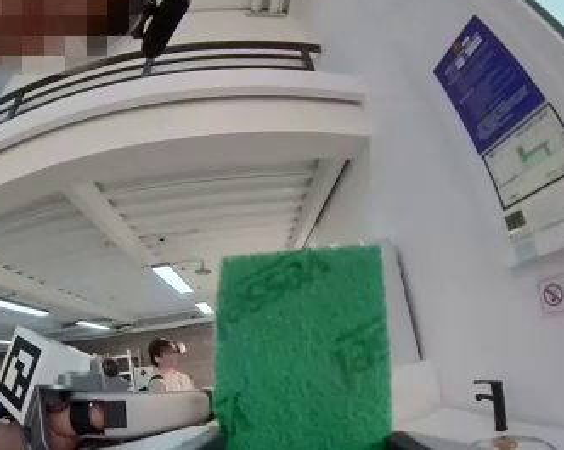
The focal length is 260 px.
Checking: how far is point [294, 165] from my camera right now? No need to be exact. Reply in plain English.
Measured from the camera, point [294, 165] is 91in away.
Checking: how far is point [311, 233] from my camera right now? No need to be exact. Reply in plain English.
Measured from the camera, point [311, 233] is 123in away.
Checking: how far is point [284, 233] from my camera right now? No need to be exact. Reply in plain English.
Measured from the camera, point [284, 233] is 133in away.
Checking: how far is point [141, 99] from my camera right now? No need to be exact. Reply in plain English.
Measured from the camera, point [141, 99] is 59in away.
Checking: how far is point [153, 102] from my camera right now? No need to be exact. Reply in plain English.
Measured from the camera, point [153, 102] is 61in away.
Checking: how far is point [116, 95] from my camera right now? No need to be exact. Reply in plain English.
Measured from the camera, point [116, 95] is 58in away.
